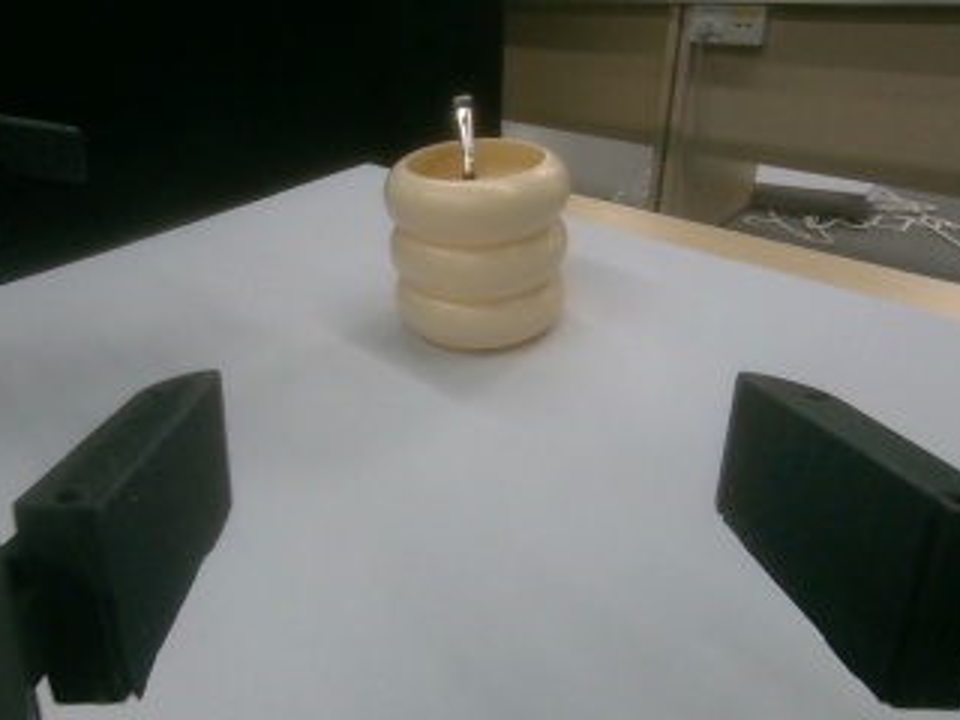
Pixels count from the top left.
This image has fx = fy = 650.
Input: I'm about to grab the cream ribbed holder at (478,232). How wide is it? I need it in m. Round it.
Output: 0.10 meters
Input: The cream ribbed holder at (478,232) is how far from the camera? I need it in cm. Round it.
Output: 33 centimeters
